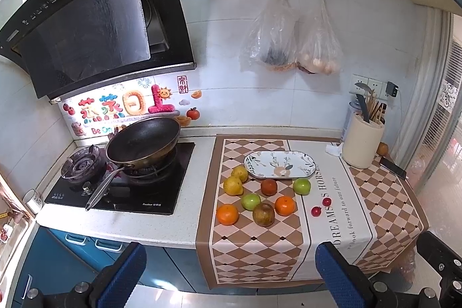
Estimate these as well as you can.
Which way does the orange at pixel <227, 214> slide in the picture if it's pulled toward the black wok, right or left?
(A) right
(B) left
B
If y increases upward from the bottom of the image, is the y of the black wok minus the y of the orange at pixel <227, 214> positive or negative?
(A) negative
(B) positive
B
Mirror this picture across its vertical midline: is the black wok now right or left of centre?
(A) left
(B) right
B
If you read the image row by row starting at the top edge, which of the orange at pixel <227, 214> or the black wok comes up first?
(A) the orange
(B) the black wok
B
